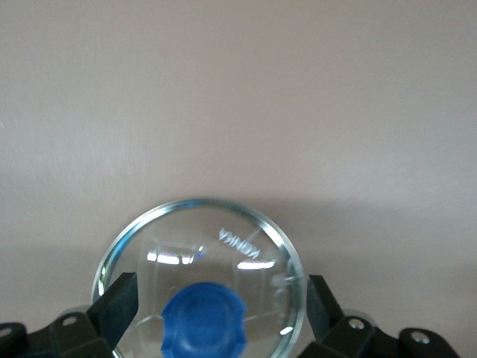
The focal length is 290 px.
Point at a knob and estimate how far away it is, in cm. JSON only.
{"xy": [205, 324], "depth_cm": 18.3}
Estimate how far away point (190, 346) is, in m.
0.180
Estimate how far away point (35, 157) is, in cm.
22.0
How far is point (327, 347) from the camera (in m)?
0.086
